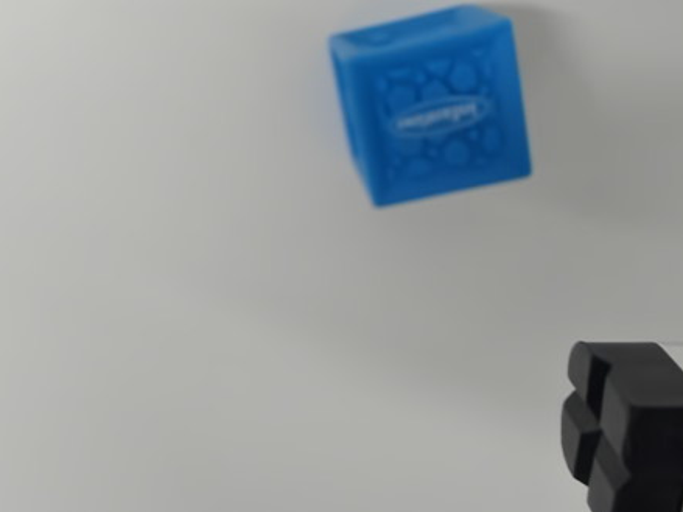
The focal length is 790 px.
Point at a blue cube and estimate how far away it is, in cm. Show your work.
Location: (430, 83)
Edge pixels: (346, 121), (519, 85)
Size in pixels = √((519 − 346)² + (121 − 85)²) = 177 px
True size ≈ 5.8 cm
Distance from the camera = focal length × true size ÷ size in pixels = 790 × 5.8 ÷ 177 = 25.9 cm
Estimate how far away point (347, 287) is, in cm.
32.9
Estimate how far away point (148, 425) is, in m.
0.34
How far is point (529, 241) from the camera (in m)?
0.33
